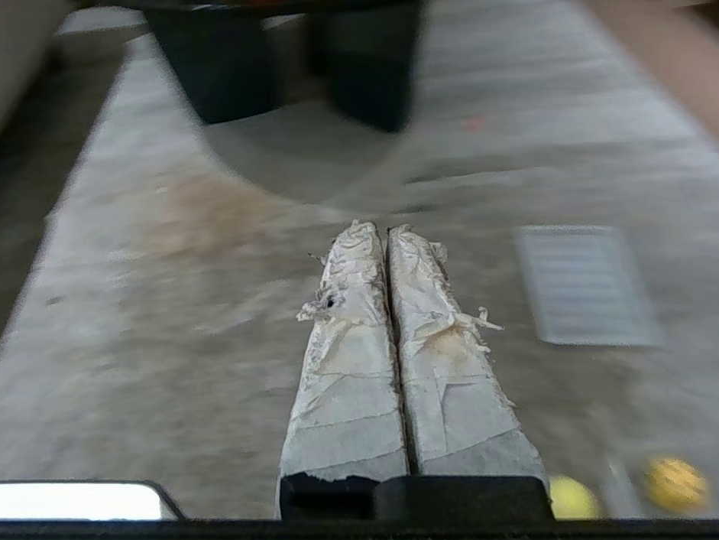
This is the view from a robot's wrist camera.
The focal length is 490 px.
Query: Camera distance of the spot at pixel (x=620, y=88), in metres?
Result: 1.340
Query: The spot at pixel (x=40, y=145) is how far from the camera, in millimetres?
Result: 1295
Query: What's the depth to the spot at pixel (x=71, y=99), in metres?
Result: 1.448
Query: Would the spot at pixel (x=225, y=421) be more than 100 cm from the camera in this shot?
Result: no
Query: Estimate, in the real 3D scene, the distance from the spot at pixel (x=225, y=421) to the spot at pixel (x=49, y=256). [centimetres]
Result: 58.3
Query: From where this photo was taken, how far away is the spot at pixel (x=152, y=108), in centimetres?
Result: 139.2
